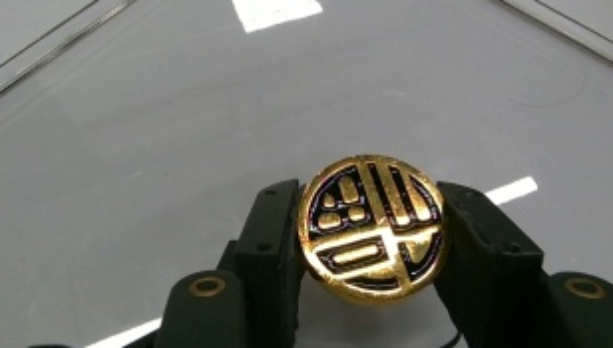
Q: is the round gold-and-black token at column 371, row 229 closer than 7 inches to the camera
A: Yes.
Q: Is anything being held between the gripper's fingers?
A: Yes, something is.
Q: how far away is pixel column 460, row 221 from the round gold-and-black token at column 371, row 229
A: ~0.7 inches.
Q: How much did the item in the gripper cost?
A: I can't tell its price from the photo.
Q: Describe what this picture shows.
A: Two dark gripper fingers hold a round, shiny gold-and-black object with a raised geometric pattern above a smooth grey surface.
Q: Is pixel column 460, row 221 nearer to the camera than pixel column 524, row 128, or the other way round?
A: Pixel column 460, row 221.
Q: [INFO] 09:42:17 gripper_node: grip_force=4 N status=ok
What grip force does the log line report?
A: 4 N
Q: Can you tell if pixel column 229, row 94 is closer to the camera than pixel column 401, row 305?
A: No.
